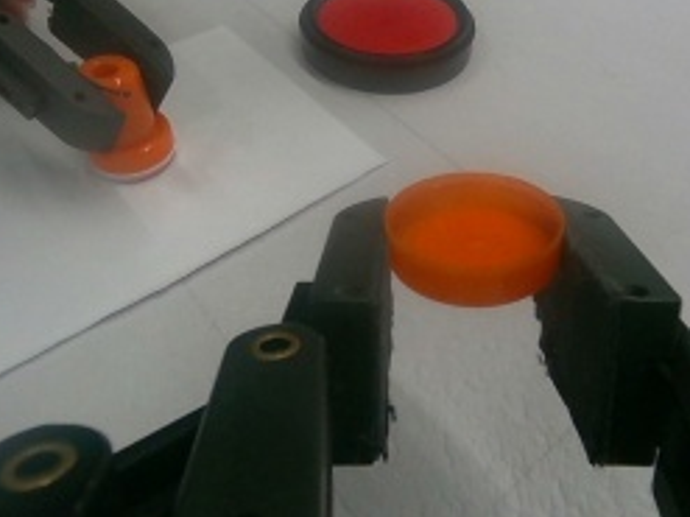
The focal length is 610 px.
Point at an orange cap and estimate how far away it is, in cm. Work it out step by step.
Location: (141, 155)
Edge pixels: (122, 57), (134, 179)
Apparent size = sqrt((134 - 122)**2 + (179 - 57)**2) = 123 px
Physical size ~ 3.6 cm
Distance = focal length * physical size / apparent size = 610 * 3.6 / 123 = 17.9 cm
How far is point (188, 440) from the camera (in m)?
0.066
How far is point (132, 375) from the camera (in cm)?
14.5
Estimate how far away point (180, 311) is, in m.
0.158
